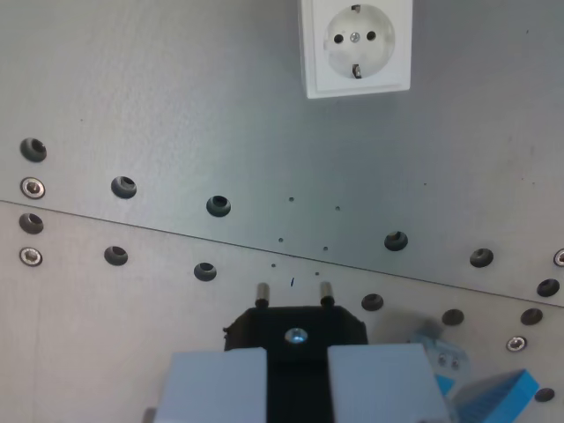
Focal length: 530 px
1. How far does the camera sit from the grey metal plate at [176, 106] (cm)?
36.7 cm.
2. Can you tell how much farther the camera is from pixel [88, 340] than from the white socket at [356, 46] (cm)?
14.6 cm.
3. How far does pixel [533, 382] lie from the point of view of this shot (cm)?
48.0 cm.
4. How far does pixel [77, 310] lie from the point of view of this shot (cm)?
44.8 cm.
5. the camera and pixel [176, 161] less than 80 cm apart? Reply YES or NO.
YES.
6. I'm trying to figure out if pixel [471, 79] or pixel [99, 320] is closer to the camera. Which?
Pixel [471, 79].
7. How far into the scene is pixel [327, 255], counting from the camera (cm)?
42.3 cm.
